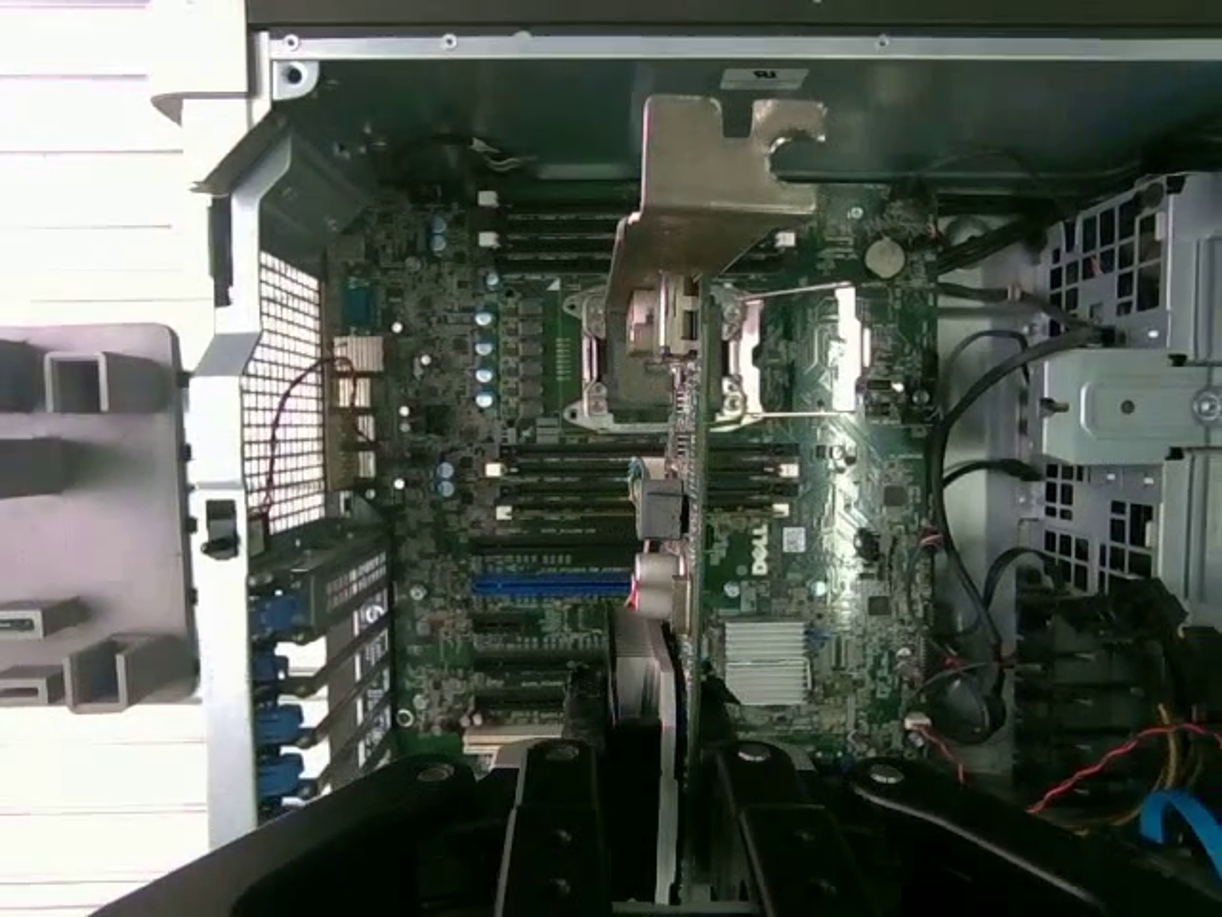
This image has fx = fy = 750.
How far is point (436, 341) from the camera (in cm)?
38.8
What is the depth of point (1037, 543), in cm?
40.3
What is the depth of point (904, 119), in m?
0.302
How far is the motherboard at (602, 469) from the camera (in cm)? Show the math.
Actual size ≈ 29.9 cm
Endpoints: (341, 471), (923, 468)
Size in the image = √((923 - 341)² + (471 - 468)²) = 582 px
Depth = focal length × actual size / size in the image = 750 × 29.9 / 582 = 38.5 cm
